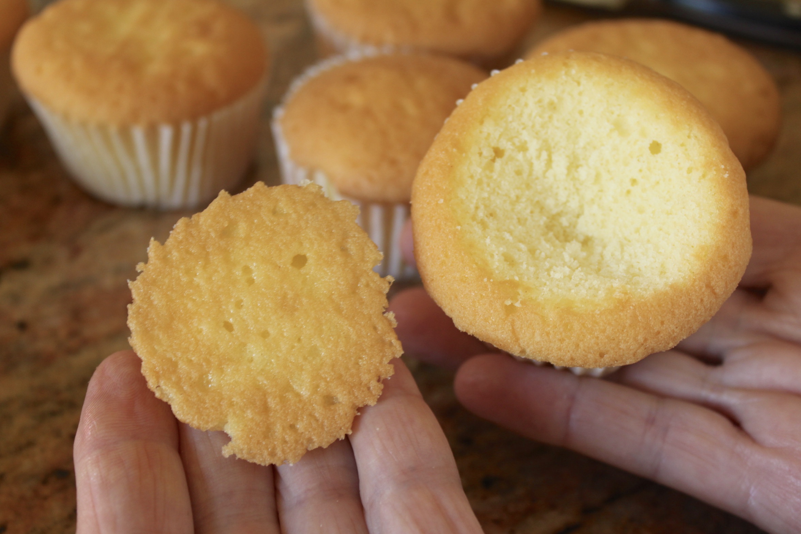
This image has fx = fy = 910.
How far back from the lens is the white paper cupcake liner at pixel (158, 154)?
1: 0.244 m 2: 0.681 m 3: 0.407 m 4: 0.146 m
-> 1
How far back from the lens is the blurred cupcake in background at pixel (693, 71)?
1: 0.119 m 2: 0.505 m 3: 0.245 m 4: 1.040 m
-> 3
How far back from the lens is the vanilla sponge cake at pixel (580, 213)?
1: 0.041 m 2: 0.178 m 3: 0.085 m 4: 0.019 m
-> 2
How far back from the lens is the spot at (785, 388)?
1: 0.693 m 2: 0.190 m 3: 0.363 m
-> 2
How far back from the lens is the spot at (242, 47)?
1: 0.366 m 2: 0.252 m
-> 2
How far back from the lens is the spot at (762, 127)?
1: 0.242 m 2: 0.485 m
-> 1
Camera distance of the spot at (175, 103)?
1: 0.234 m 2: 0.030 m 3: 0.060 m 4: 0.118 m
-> 1
